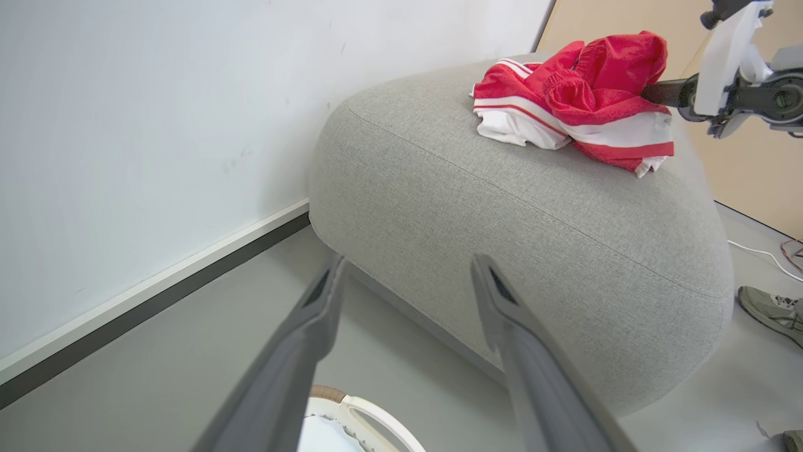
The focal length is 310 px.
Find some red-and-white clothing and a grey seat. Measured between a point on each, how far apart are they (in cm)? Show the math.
Red-and-white clothing: at (578, 94), depth: about 32.6 cm
Grey seat: at (534, 208), depth: about 32.7 cm
Gap in the image plane: about 13.3 cm
Depth gap = 32.7 - 32.6 = 0.1 cm
Distance = sqrt(gap in the image plane^2 + depth gap^2) = sqrt(13.3^2 + 0.1^2) = 13.3 cm
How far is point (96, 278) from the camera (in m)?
0.385
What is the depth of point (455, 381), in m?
0.504
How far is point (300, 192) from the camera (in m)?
0.637
